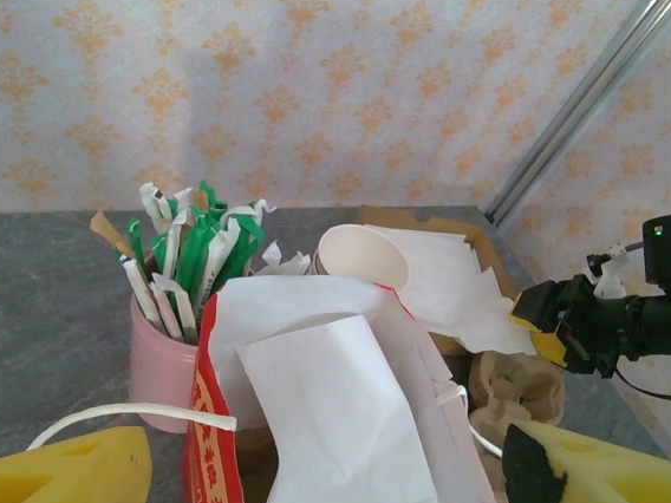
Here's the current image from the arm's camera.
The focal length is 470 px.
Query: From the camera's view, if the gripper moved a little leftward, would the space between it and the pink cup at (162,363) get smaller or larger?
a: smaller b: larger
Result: a
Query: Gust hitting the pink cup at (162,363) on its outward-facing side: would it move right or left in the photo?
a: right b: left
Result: a
